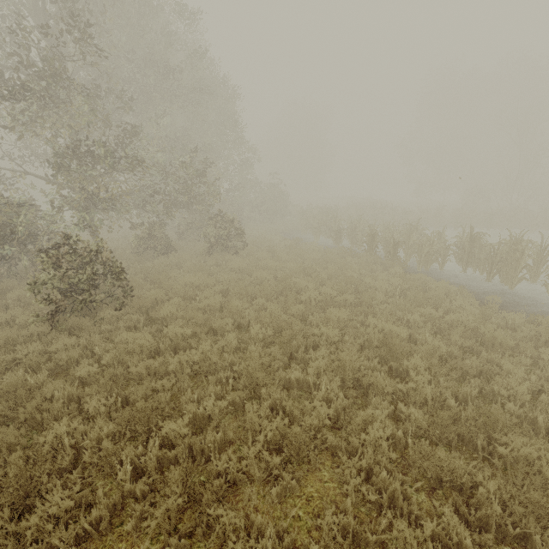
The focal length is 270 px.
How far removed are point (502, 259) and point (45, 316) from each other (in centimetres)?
1513

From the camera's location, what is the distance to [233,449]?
13.5ft

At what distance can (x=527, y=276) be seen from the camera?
11531mm

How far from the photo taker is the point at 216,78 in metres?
18.0

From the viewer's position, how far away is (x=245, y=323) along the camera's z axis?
24.5ft

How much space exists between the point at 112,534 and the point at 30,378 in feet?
11.5

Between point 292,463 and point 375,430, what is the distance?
125cm

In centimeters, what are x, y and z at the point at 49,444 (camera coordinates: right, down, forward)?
(-312, 236, 381)

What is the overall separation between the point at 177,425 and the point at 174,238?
16287 millimetres

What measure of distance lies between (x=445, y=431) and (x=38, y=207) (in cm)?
1583

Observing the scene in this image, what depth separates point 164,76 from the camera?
1242cm

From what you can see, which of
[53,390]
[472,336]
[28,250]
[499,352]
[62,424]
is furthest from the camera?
[28,250]

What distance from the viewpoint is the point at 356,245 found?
1689cm

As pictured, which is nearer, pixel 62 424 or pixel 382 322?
pixel 62 424

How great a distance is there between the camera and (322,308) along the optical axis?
8422 millimetres

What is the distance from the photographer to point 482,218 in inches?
887

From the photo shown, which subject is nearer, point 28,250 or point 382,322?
point 382,322

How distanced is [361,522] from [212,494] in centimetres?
179

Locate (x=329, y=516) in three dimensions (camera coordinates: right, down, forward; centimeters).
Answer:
(60, 264, 299)

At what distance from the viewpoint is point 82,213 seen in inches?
386

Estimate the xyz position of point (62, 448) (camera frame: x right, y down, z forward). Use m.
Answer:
(-3.11, 2.55, 4.02)

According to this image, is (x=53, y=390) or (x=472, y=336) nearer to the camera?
(x=53, y=390)

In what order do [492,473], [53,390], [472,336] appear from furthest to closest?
[472,336], [53,390], [492,473]
